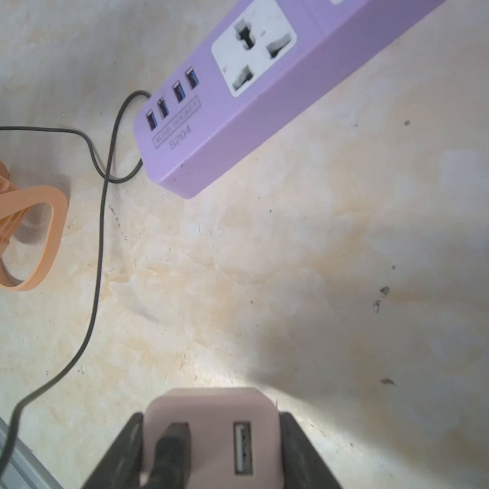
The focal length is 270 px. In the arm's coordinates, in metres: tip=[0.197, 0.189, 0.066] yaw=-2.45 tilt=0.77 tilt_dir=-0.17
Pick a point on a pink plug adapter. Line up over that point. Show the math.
Pink plug adapter: at (204, 406)
Spot straight below the gripper: (213, 412)
Error right in the image ≈ 0.008 m, after correcting for the viewing angle (in raw pixels, the point is left of the landing spot)
Error up in the image ≈ 0.009 m
Image right, in the arm's axes = (cos(yaw), sin(yaw)) = (cos(-2.45), sin(-2.45)) = (-0.770, -0.638)
Image up, in the arm's axes = (-sin(yaw), cos(yaw)) = (0.638, -0.770)
Move = error right × image right + error up × image up = 0.008 × (-0.770, -0.638) + 0.009 × (0.638, -0.770) = (0.000, -0.012) m
New position = tip + move = (0.197, 0.189) + (0.000, -0.012) = (0.197, 0.177) m
Length of the move = √(0.000² + (-0.012)²) = 0.012 m
Lined up before the move (within 0.02 m)? 0.012 < 0.02, so yes
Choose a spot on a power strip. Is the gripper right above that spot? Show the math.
Power strip: at (246, 110)
Spot straight below the gripper: (213, 412)
Error right in the image ≈ 0.003 m
Error up in the image ≈ 0.113 m
Image right, in the arm's axes = (cos(yaw), sin(yaw)) = (cos(-2.45), sin(-2.45)) = (-0.770, -0.638)
Image up, in the arm's axes = (-sin(yaw), cos(yaw)) = (0.638, -0.770)
Move = error right × image right + error up × image up = 0.003 × (-0.770, -0.638) + 0.113 × (0.638, -0.770) = (0.070, -0.089) m
New position = tip + move = (0.197, 0.189) + (0.070, -0.089) = (0.267, 0.100) m
Length of the move = √(0.070² + (-0.089)²) = 0.113 m
Lined up (within 0.02 m)? 0.113 ≥ 0.02, so no
